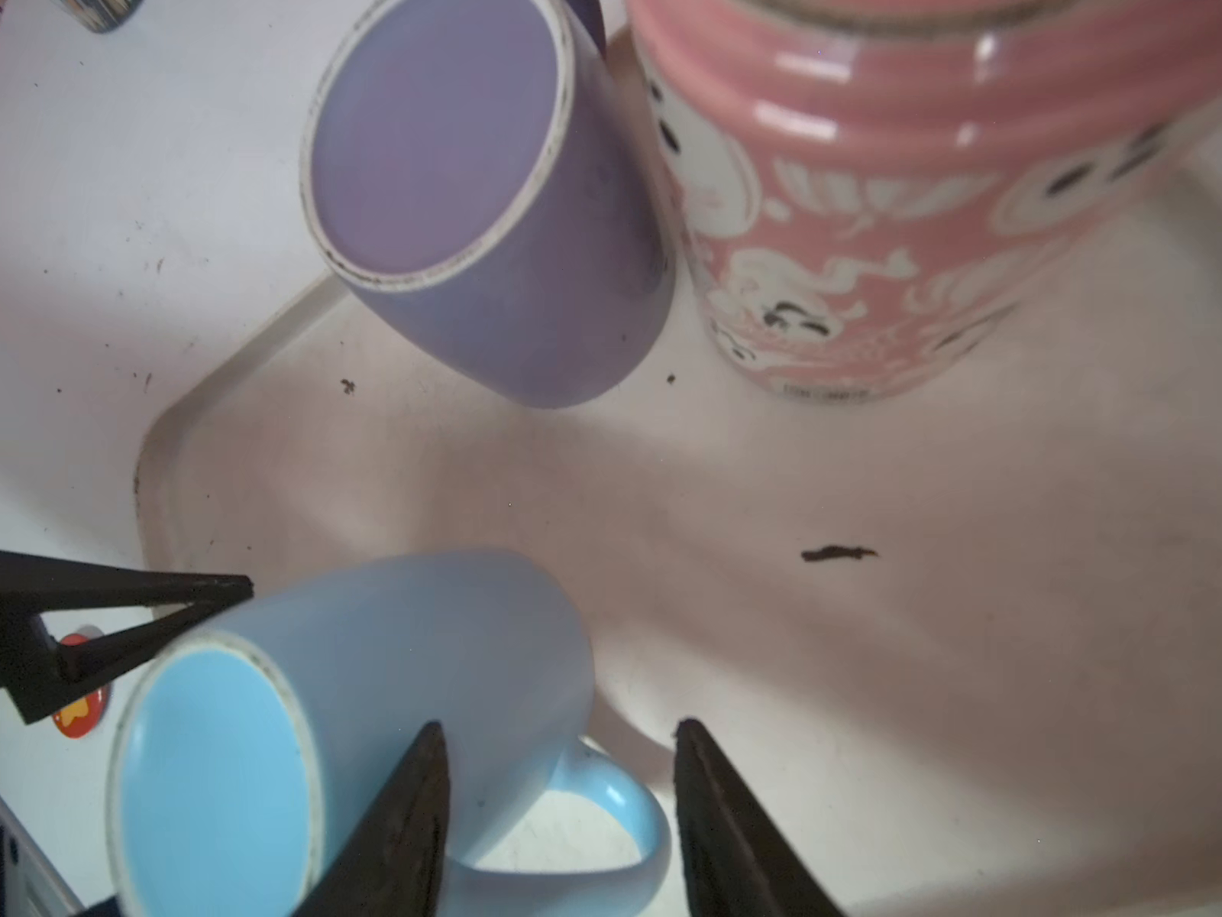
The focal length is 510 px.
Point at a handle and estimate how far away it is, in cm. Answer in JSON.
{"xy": [583, 775], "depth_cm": 13.9}
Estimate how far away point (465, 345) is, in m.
0.135
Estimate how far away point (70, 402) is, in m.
0.308
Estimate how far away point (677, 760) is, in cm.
9.0
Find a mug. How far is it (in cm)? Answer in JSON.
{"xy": [482, 218], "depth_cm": 10.8}
